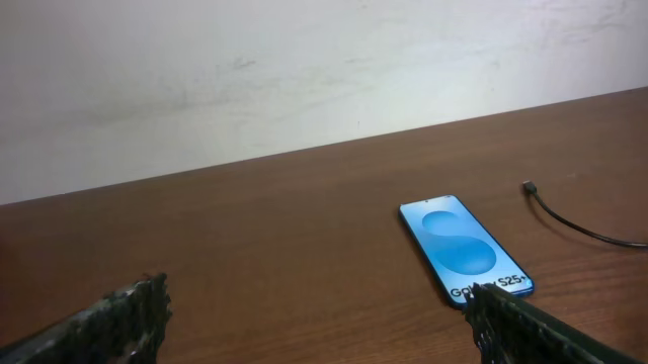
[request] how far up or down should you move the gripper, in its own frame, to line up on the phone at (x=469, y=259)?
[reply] Shift 0.136 m down.
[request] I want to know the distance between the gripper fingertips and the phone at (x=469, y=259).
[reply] The phone at (x=469, y=259) is 0.269 m away.
